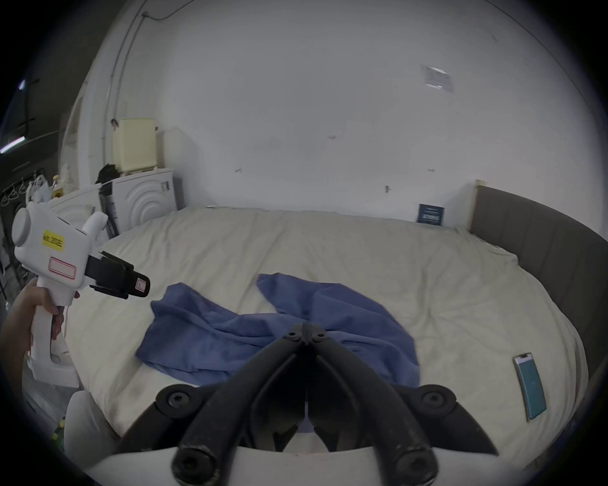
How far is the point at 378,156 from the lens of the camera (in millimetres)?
935

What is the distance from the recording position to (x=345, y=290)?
35.1cm

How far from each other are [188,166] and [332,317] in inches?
63.32

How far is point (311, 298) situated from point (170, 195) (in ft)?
4.797

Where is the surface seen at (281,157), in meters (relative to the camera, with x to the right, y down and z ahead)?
(-0.140, -0.540, 1.077)

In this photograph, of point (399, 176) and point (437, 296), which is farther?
point (399, 176)

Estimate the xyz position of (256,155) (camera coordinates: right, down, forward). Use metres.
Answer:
(-0.315, -0.582, 1.107)

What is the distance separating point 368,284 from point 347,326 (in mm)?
182

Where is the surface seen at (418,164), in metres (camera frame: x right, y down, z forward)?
(0.671, -0.465, 0.886)

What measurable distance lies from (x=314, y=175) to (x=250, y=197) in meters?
0.476

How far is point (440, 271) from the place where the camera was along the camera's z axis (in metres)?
0.454

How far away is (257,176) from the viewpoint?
1164 mm

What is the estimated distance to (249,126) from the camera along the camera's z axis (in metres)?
1.038

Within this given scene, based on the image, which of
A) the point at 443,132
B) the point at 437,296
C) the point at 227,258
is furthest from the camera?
the point at 443,132

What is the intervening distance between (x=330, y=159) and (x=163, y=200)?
49.70 inches

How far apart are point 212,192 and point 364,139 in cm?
114.8

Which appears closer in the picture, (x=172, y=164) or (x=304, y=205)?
(x=304, y=205)

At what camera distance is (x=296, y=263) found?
509mm

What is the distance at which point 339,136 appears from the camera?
37.29 inches

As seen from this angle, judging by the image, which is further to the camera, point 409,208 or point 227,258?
point 409,208

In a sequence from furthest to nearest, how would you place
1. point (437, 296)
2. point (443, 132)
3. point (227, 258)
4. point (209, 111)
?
point (209, 111) > point (443, 132) > point (227, 258) > point (437, 296)

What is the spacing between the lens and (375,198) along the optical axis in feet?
3.391

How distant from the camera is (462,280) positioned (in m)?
0.399
